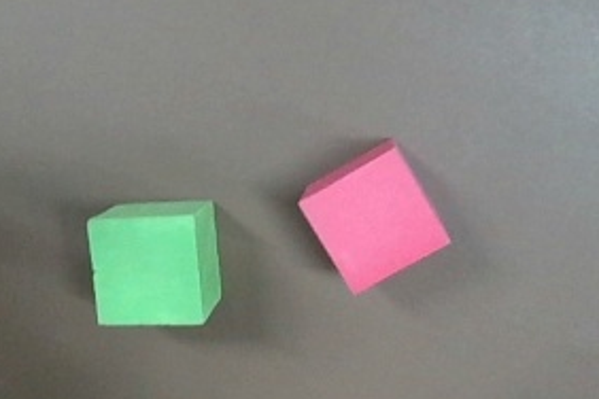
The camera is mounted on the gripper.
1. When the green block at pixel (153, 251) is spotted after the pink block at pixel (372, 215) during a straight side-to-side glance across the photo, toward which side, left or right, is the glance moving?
Left
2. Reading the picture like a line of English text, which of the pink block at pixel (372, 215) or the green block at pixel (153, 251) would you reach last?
The pink block
